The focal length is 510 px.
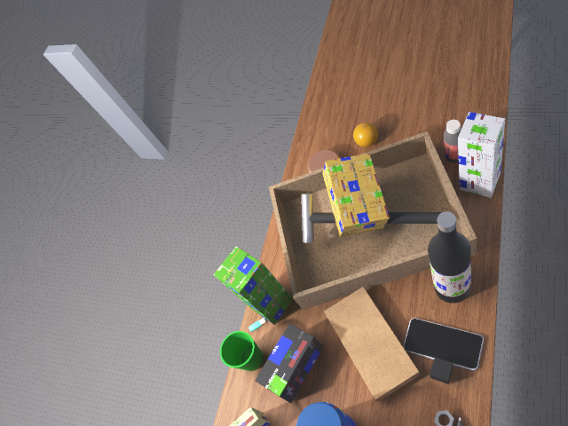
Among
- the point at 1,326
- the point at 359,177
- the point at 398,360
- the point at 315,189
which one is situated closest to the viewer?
the point at 398,360

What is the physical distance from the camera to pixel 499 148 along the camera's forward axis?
3.390ft

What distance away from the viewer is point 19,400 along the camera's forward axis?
2.360 m

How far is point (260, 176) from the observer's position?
255.8cm

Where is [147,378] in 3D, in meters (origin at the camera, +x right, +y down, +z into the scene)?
(-0.573, 0.699, 2.214)

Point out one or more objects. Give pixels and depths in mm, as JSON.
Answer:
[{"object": "box", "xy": [289, 363], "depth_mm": 1019}, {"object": "cup", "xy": [240, 351], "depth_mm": 1132}]

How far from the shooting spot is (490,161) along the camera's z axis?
40.11 inches

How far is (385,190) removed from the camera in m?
1.228

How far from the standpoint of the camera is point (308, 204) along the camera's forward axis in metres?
1.145

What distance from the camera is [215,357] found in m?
2.164

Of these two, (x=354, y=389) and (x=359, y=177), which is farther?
(x=359, y=177)

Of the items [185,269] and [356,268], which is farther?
[185,269]

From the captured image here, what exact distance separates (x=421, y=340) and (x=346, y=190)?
1.138ft

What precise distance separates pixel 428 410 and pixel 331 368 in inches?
8.25

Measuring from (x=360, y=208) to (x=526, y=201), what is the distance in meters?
1.289

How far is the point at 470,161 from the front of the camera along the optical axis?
1054mm

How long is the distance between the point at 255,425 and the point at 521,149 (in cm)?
175.0

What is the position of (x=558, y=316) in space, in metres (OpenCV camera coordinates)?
(1.003, 0.378, 1.812)
